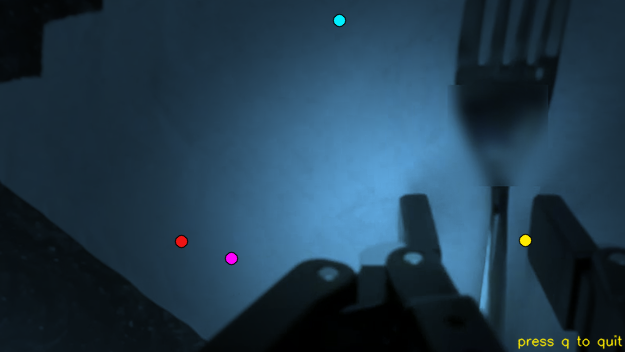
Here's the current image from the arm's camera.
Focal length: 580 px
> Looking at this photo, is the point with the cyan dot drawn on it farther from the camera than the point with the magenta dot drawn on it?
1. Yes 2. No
2
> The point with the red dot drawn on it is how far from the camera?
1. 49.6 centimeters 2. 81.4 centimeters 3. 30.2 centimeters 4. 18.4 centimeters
4
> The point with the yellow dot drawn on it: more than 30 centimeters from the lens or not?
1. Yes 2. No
2
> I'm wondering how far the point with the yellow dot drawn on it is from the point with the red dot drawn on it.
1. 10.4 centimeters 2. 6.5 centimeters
1
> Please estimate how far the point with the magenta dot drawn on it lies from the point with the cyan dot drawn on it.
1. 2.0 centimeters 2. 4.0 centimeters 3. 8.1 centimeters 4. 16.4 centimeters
3
